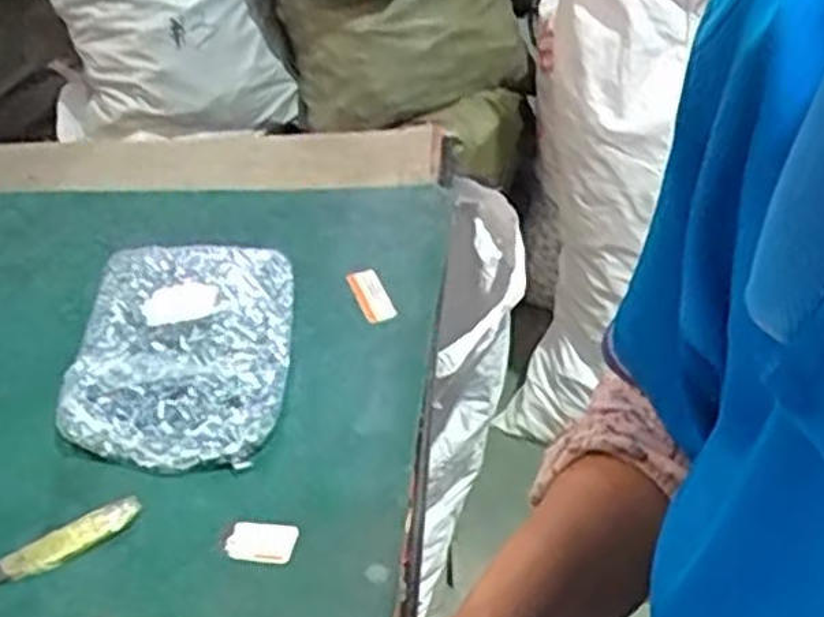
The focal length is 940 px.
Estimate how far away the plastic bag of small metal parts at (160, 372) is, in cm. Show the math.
Opposite edges: (63, 375), (288, 375)
Physical span ≈ 17.4 cm
Span in the image = 288 - 63 = 225 px
Depth = focal length × physical span / span in the image = 940 × 17.4 / 225 = 72.7 cm
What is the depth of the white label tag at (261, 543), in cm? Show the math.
Opposite edges: (225, 541), (295, 546)
Physical span ≈ 4.5 cm
Span in the image = √((295 - 225)² + (546 - 541)²) = 70 px
Depth = focal length × physical span / span in the image = 940 × 4.5 / 70 = 60.4 cm
